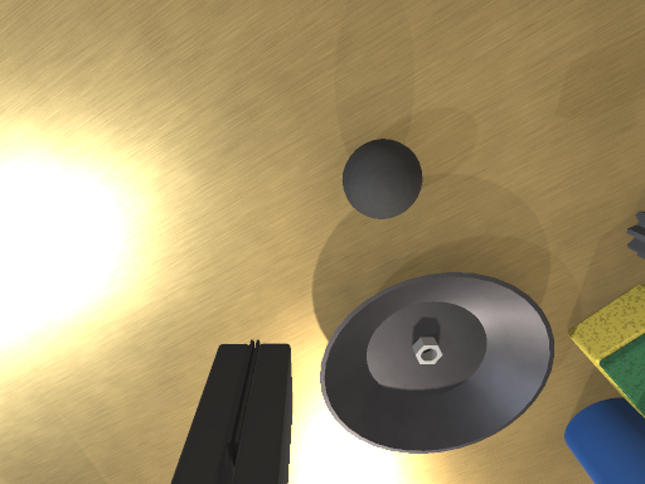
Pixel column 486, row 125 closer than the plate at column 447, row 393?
Yes

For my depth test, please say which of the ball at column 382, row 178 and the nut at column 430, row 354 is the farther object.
nut

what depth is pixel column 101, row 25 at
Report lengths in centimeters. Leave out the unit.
16.6

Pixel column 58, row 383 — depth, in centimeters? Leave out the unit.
25.3

